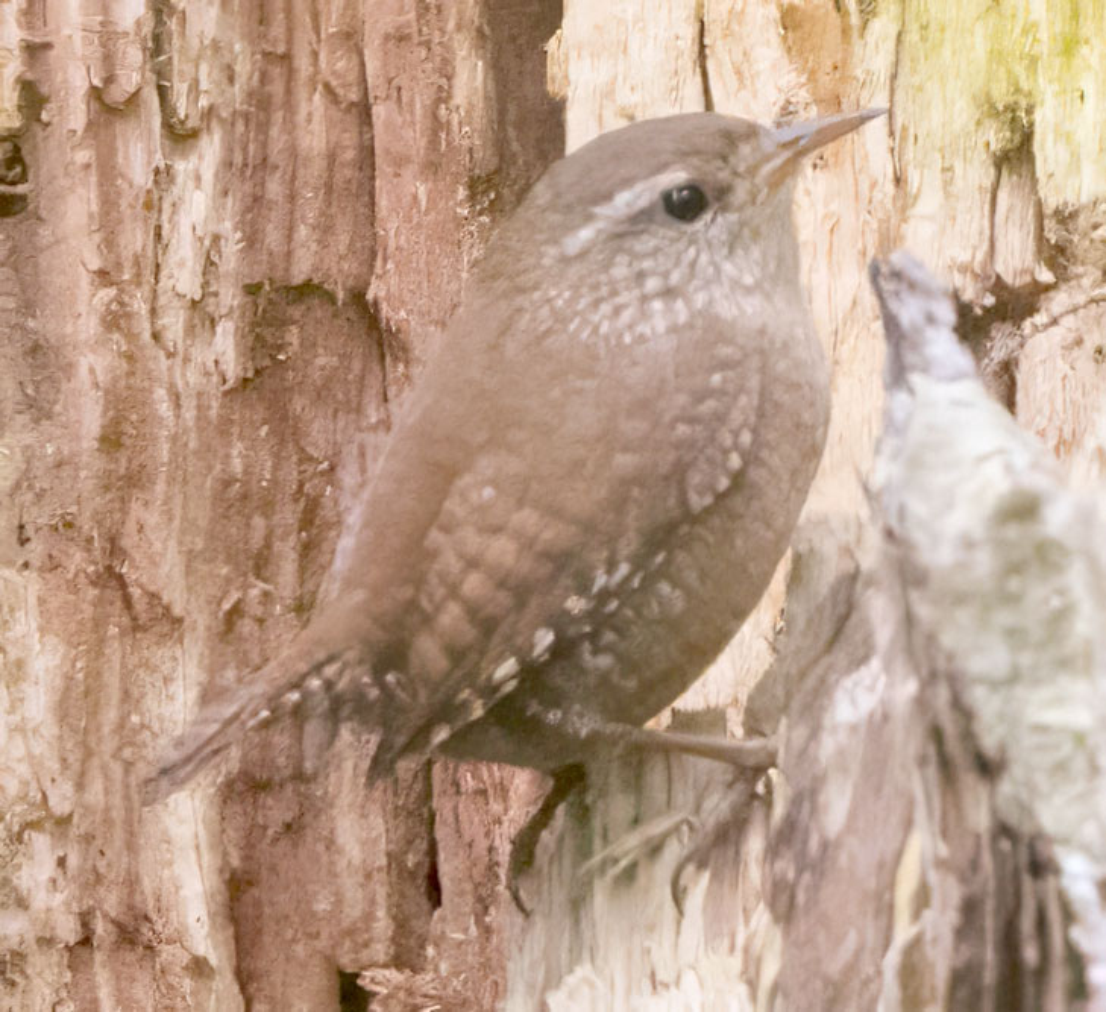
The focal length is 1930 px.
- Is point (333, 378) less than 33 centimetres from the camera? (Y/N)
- Y.
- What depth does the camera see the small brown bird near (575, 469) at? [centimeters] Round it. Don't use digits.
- Eighteen centimetres.
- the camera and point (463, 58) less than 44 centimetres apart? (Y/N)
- Y.
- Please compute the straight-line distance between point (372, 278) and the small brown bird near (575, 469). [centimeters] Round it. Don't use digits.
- Three centimetres.
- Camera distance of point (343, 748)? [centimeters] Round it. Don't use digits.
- Nineteen centimetres.
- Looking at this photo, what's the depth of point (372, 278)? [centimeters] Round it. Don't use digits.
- Twenty centimetres.
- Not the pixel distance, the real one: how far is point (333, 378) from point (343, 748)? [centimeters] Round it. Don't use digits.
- Four centimetres.
